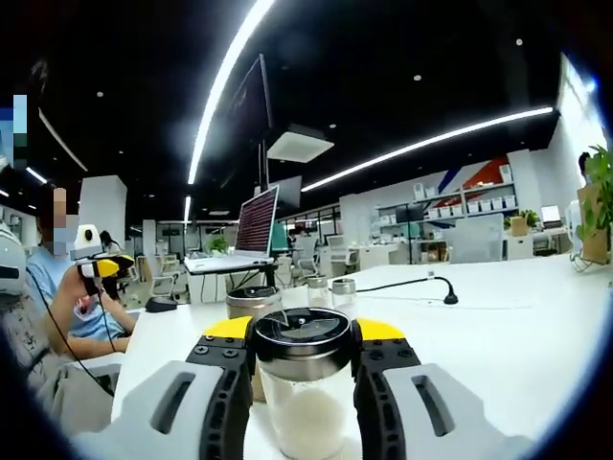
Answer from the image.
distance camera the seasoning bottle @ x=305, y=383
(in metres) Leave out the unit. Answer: 0.09
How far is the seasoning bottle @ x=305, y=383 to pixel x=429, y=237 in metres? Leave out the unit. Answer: 5.29
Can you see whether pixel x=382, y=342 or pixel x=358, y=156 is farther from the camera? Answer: pixel x=358, y=156
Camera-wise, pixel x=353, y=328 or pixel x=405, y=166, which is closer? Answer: pixel x=353, y=328
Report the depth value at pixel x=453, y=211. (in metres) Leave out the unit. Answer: 3.84
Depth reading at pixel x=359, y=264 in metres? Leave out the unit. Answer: 3.59
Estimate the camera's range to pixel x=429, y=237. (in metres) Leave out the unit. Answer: 4.35
